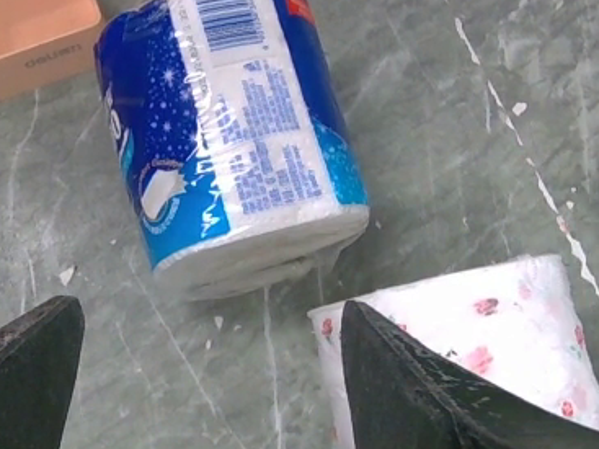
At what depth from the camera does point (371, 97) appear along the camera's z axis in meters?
0.37

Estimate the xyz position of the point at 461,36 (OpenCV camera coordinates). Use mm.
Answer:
(92, -108, 379)

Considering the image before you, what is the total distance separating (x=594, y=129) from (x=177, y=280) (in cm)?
25.2

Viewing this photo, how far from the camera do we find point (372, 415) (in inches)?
4.56

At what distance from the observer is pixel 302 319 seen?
340 mm

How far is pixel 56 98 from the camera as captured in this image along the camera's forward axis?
35.2 centimetres

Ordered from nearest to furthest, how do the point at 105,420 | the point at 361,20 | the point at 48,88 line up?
the point at 105,420
the point at 48,88
the point at 361,20

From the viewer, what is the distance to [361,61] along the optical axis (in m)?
0.37

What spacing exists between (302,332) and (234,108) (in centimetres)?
13.9

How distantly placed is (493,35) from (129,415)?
0.962 feet

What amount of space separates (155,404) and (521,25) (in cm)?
29.6

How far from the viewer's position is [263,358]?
33.4 centimetres

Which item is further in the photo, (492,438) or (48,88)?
(48,88)

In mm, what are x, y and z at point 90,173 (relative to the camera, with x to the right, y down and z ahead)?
(-116, -28, 346)

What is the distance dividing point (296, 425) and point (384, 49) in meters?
0.21

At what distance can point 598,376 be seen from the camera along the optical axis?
347mm

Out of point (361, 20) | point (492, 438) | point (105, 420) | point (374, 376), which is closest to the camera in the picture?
point (492, 438)

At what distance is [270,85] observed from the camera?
253 millimetres

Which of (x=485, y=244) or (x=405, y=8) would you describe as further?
(x=405, y=8)

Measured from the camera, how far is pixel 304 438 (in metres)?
0.33

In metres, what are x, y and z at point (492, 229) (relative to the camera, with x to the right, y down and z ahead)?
(0.104, 0.003, 0.358)

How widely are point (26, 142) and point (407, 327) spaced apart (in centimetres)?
23.4

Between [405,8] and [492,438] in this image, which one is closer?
[492,438]
